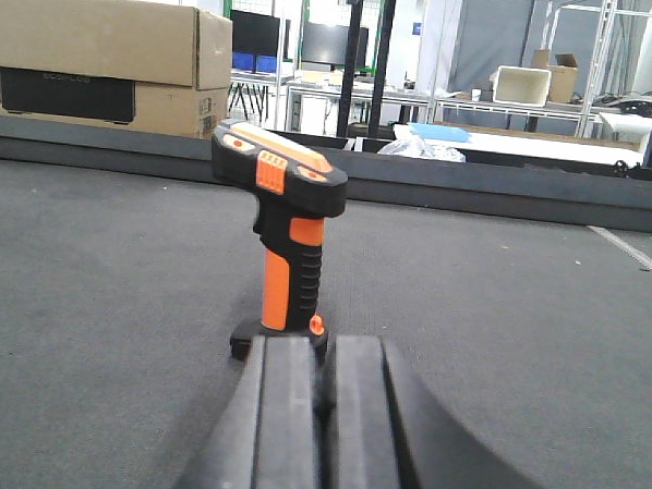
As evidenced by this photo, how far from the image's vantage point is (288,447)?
3.27 inches

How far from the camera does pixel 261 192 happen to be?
37.1 cm

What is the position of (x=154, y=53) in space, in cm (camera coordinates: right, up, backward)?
(-29.5, 32.8, -92.6)

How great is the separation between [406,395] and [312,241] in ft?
0.986

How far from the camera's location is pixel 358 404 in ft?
0.313

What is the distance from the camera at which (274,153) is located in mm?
370

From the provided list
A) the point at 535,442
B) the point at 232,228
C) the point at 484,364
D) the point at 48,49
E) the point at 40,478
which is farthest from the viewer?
the point at 48,49

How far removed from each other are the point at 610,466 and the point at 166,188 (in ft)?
2.426

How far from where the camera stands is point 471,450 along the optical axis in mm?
82

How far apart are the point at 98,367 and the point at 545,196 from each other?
760mm

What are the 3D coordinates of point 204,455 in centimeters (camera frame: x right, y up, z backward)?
(-1.8, -3.1, -8.2)

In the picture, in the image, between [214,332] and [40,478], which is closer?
[40,478]

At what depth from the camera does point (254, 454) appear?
8.1 centimetres

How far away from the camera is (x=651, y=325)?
0.574 meters

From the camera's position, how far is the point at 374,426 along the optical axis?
9.0cm

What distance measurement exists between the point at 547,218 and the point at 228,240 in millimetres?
555

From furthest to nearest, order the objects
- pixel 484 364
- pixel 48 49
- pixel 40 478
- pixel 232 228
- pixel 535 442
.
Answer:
1. pixel 48 49
2. pixel 232 228
3. pixel 484 364
4. pixel 535 442
5. pixel 40 478

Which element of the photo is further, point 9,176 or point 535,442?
point 9,176

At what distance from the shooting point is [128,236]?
67.5cm

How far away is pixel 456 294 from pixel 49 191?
618 millimetres

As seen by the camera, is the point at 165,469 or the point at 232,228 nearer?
the point at 165,469

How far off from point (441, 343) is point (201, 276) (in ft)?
0.856

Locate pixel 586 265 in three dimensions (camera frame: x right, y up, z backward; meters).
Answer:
(0.349, -0.028, -0.736)
